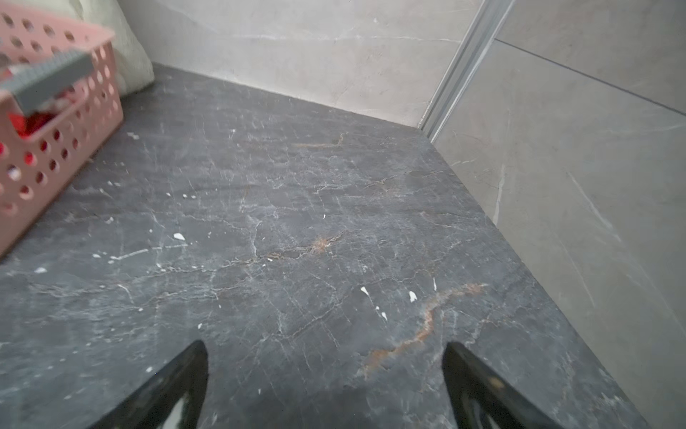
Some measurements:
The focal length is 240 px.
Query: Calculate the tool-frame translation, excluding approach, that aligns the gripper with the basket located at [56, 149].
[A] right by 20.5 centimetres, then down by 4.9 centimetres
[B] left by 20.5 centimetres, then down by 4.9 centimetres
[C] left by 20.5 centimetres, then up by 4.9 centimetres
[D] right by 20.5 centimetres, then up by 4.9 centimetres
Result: C
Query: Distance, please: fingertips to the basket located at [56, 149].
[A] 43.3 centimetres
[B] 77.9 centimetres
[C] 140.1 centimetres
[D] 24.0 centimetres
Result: D
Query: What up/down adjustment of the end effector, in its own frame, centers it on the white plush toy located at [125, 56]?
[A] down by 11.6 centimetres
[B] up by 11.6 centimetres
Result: B
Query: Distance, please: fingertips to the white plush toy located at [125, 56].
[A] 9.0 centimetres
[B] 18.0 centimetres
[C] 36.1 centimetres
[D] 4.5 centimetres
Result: C
